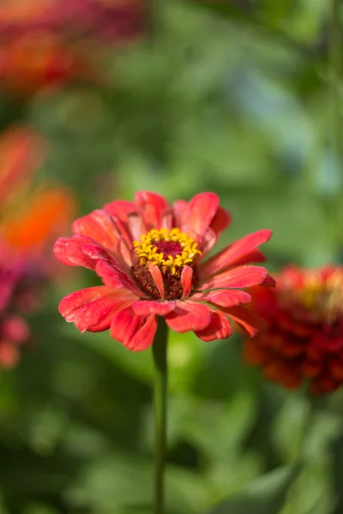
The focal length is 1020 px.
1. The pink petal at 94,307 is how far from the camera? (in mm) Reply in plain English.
Its depth is about 274 millimeters.
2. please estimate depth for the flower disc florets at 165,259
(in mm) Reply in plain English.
Maybe 301 millimeters.
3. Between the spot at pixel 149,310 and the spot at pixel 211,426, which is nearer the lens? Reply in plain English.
The spot at pixel 149,310 is the nearer one.
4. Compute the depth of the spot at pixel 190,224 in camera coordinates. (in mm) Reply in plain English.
Around 312 millimeters.
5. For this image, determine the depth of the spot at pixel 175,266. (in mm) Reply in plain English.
About 300 millimeters from the camera.
